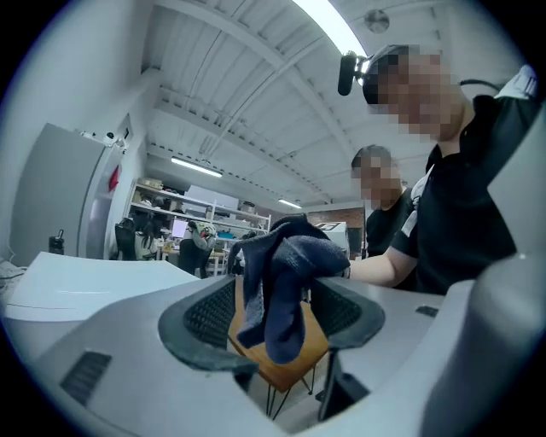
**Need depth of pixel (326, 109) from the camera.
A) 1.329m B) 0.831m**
A)

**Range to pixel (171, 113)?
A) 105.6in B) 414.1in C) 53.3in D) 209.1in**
C)

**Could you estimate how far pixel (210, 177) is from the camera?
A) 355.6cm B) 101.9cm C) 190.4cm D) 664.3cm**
A)

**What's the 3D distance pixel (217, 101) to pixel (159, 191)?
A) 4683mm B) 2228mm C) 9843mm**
B)

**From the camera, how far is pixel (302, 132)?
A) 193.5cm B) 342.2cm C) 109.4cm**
A)

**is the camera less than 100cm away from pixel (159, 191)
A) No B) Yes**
A)

